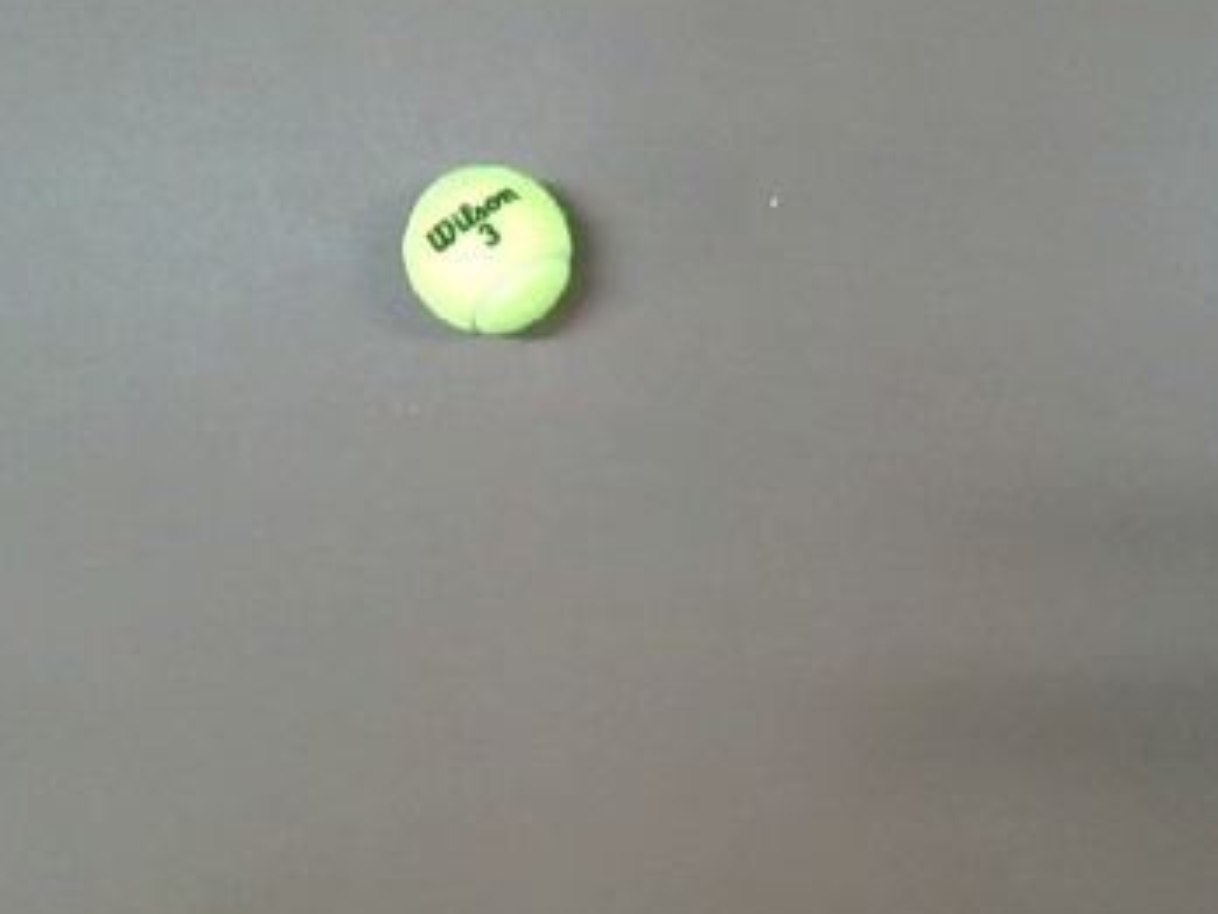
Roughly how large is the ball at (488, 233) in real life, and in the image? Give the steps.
Real span ≈ 6.7 cm
Edges: (488, 166), (488, 334)
Span in the image = 334 − 166 = 168 px
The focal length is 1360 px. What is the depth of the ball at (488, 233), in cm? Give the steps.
Depth = focal length × real span ÷ span in the image = 1360 × 6.7 ÷ 168 = 54.2 cm
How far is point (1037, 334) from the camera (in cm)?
59.9
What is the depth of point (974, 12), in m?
0.578
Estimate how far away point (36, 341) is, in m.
0.605
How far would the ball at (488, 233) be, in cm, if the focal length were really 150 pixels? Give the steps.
Depth = focal length × real span ÷ span in the image = 150 × 6.7 ÷ 168 = 6.0 cm
